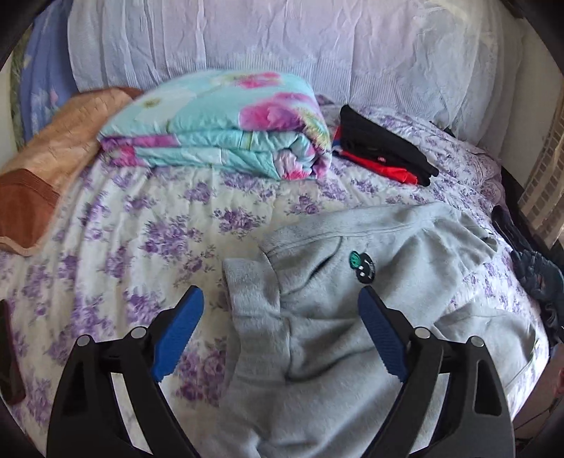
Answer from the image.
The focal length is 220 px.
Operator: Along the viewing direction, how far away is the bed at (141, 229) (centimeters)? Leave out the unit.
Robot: 23.7
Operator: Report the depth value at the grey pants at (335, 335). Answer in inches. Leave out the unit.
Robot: 6.4
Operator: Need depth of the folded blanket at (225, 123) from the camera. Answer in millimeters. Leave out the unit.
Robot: 301
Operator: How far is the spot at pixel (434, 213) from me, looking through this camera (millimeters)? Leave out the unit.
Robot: 374
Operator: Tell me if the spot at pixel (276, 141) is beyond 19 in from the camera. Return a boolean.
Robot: false
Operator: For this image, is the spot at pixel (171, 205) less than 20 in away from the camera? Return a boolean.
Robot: true
